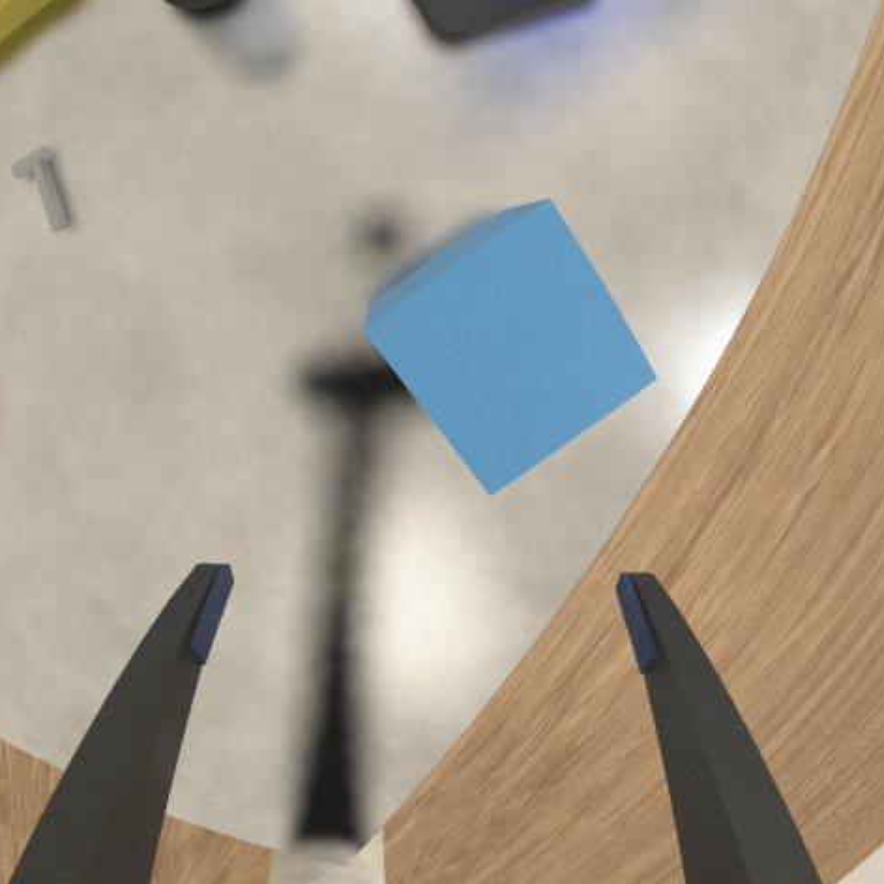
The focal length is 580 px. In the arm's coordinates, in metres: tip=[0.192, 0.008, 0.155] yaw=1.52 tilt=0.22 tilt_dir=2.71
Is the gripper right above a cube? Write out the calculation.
Cube: at (510, 341)
Spot straight below the gripper: (407, 447)
Error right in the image: about 0.025 m
Error up in the image: about 0.053 m
Image right, in the arm's axes = (cos(yaw), sin(yaw)) = (cos(1.52), sin(1.52)) = (0.051, 0.999)
Image up, in the arm's axes = (-sin(yaw), cos(yaw)) = (-0.999, 0.051)
Move = error right * image right + error up * image up = 0.025 * (0.051, 0.999) + 0.053 * (-0.999, 0.051) = (-0.052, 0.028) m
New position = tip + move = (0.192, 0.008) + (-0.052, 0.028) = (0.140, 0.036) m
Length of the move = sqrt((-0.052)^2 + 0.028^2) = 0.059 m
Lined up (within 0.02 m)? 0.059 >= 0.02, so no
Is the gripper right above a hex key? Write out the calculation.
Hex key: at (44, 184)
Spot straight below the gripper: (407, 447)
Error right in the image: about -0.142 m
Error up in the image: about 0.112 m
Image right, in the arm's axes = (cos(yaw), sin(yaw)) = (cos(1.52), sin(1.52)) = (0.051, 0.999)
Image up, in the arm's axes = (-sin(yaw), cos(yaw)) = (-0.999, 0.051)
Move = error right * image right + error up * image up = -0.142 * (0.051, 0.999) + 0.112 * (-0.999, 0.051) = (-0.119, -0.136) m
New position = tip + move = (0.192, 0.008) + (-0.119, -0.136) = (0.073, -0.128) m
Length of the move = sqrt((-0.119)^2 + (-0.136)^2) = 0.181 m
Lined up (within 0.02 m)? 0.181 >= 0.02, so no
